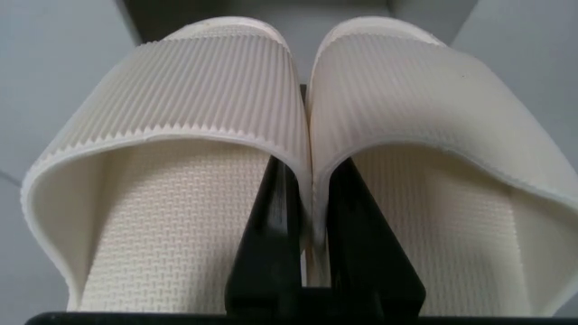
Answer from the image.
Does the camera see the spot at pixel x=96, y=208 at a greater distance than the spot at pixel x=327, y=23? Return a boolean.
False

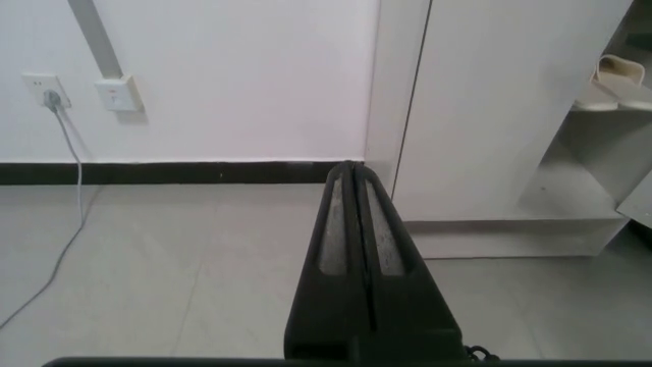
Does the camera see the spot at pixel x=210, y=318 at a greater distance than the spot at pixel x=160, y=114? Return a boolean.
False

